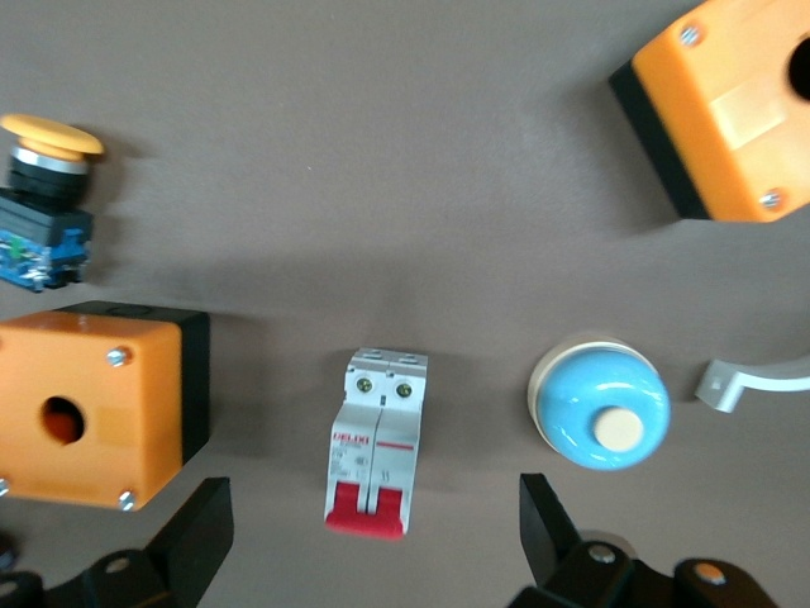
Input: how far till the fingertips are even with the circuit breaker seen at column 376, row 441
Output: 0.034 m
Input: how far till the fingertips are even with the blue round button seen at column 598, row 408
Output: 0.052 m
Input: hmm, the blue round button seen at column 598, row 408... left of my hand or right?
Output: right
